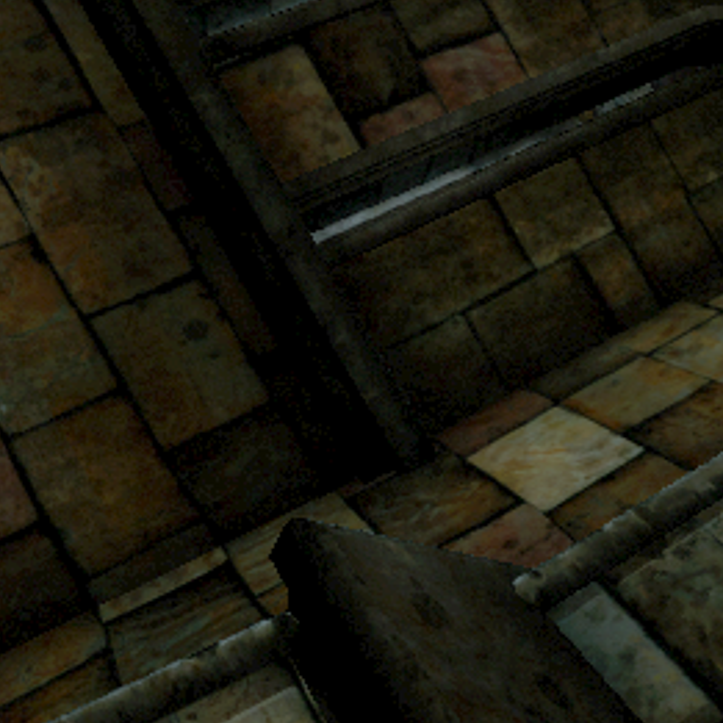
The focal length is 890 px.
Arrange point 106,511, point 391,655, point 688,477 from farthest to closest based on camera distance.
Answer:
point 106,511, point 688,477, point 391,655

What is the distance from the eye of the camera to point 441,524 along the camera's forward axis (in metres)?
2.97

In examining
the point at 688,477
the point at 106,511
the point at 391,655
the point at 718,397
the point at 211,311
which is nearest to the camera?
the point at 391,655

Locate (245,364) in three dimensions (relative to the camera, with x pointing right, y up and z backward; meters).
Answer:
(-0.42, -0.02, -3.58)

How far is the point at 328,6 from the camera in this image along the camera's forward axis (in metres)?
4.02

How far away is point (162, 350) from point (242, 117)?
96 cm

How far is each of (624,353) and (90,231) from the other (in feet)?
6.94

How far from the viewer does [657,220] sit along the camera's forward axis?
13.0 feet

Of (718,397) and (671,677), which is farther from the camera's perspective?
(718,397)

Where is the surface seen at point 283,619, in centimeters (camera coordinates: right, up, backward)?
(-15, -55, -191)

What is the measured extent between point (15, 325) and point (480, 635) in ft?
7.66

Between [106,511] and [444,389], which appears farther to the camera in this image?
[444,389]

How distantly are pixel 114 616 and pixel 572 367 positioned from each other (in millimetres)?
1969

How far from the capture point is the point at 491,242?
387cm

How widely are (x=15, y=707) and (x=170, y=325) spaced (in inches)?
55.9

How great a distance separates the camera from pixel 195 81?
369 cm

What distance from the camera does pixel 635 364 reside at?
136 inches

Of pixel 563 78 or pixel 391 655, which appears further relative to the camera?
pixel 563 78

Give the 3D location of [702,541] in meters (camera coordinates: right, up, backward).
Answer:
(0.83, -0.44, -2.03)

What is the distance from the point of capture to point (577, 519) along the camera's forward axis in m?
2.71

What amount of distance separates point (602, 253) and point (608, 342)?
42 centimetres

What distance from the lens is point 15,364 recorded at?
3444 millimetres

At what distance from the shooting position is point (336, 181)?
384 cm
